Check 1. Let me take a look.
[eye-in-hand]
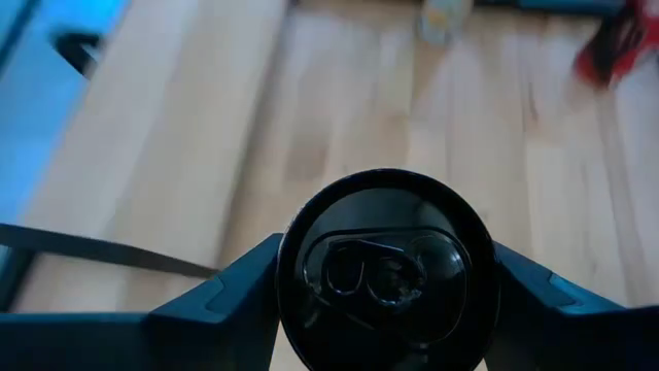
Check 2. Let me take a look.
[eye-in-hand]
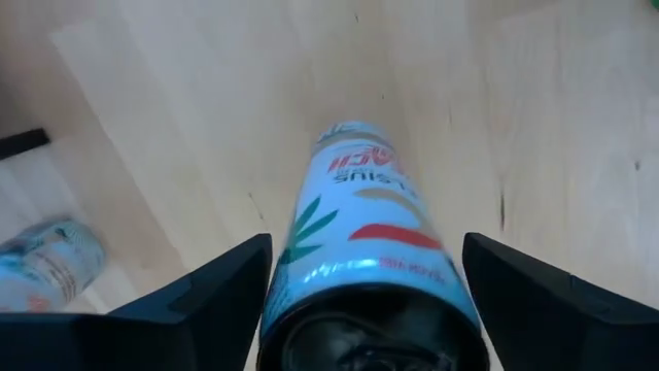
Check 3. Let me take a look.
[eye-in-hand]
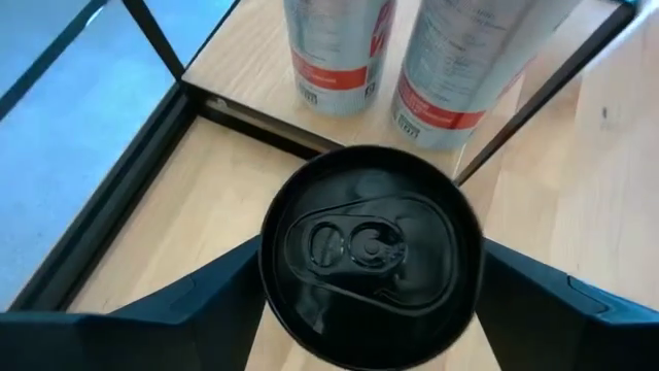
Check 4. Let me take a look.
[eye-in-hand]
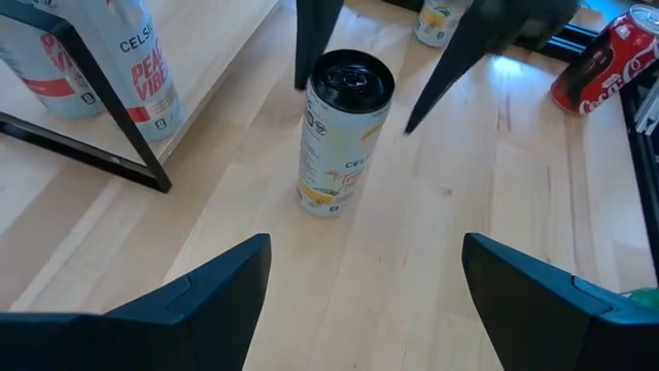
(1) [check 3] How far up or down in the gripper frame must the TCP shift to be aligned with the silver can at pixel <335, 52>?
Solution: Roughly 2.5 inches up.
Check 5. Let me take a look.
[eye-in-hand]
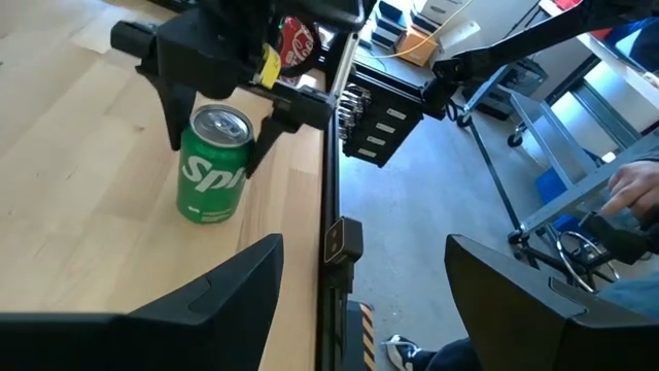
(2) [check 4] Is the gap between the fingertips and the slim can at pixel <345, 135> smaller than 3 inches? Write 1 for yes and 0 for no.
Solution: 0
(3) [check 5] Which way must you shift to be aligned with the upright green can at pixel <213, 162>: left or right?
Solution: From what I can see, left.
